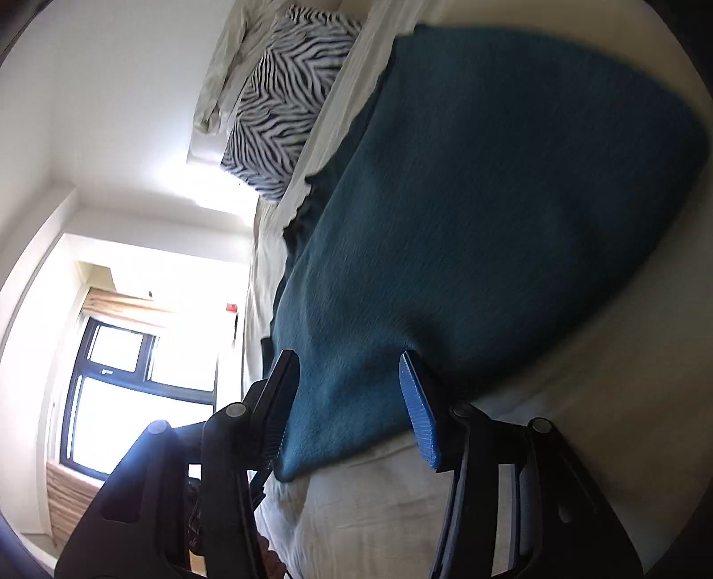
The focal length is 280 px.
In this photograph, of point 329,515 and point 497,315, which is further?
point 329,515

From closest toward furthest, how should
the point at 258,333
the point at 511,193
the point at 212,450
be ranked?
the point at 212,450 → the point at 511,193 → the point at 258,333

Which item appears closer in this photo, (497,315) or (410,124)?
(497,315)

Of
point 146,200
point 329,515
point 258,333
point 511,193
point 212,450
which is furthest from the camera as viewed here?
point 146,200

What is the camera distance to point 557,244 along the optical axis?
7.0 centimetres

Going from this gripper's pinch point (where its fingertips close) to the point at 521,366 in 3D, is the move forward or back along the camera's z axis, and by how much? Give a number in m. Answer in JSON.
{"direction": "back", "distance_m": 0.050}

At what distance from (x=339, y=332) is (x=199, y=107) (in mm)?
1054

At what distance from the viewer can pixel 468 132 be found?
0.109 meters

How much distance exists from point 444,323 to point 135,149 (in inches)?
98.64

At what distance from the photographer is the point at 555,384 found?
64 millimetres

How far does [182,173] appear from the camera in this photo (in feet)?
6.019

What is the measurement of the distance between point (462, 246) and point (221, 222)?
272.9 cm

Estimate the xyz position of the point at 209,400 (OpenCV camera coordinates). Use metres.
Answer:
(-1.651, 1.315, 2.722)

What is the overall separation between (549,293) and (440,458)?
0.198ft

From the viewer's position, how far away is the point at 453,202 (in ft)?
0.381

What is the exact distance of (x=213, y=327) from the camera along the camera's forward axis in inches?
117.40

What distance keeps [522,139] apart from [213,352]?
3.513 m

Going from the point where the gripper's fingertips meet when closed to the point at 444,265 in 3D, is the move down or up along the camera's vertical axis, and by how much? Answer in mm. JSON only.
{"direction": "up", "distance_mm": 47}

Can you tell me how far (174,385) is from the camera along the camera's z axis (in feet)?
8.708

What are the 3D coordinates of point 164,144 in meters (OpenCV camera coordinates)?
(-1.445, -1.109, 1.565)

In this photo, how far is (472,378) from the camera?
0.310 feet

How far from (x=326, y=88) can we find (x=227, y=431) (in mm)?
736

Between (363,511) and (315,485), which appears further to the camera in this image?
(315,485)

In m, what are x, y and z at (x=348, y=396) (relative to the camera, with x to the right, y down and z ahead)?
(-0.001, 0.073, 0.174)

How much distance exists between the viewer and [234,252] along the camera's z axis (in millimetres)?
2543

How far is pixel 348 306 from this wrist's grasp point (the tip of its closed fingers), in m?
0.067

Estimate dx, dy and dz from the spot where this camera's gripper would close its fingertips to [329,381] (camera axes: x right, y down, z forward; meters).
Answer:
(-0.017, 0.034, 0.069)
